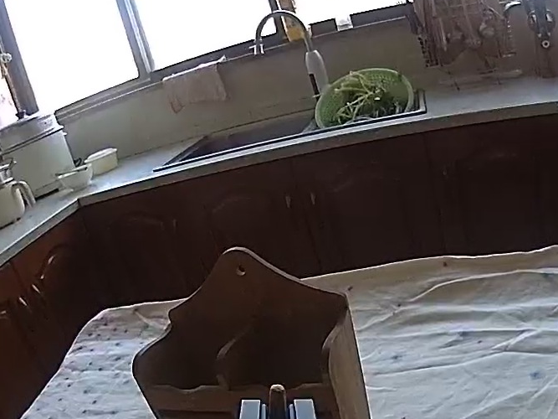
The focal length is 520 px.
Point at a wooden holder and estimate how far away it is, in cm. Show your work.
Location: (252, 328)
Endpoints: (133, 361), (358, 355)
Apparent size = √((358 - 133)² + (361 - 355)²) = 225 px
Physical size ≈ 16.1 cm
Distance from the camera = focal length · physical size / apparent size = 520 · 16.1 / 225 = 37.2 cm
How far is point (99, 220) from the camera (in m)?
1.57
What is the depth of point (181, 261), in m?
1.56
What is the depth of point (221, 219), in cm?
146.4
